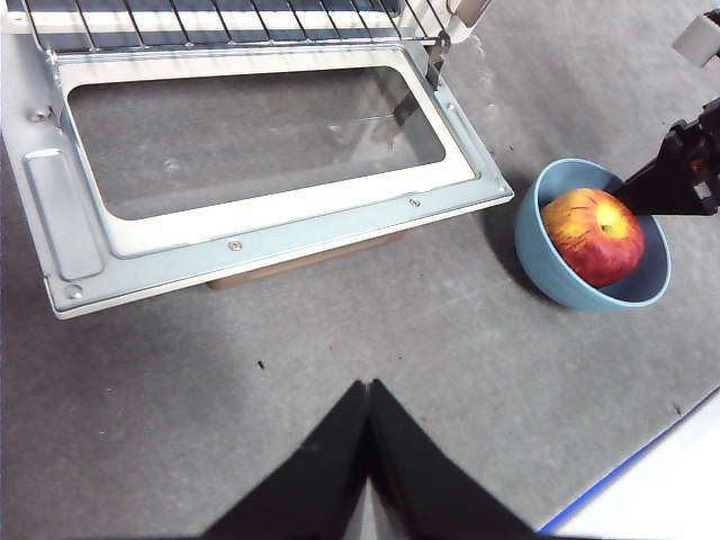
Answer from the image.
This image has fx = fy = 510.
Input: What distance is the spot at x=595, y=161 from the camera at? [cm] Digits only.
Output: 50.6
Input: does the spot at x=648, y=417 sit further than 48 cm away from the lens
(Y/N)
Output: N
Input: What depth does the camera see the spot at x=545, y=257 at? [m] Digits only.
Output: 0.353
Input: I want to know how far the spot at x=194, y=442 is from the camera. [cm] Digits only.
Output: 25.7
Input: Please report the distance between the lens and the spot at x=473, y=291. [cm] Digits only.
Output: 37.1
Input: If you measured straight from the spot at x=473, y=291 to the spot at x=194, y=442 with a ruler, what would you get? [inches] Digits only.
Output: 8.3
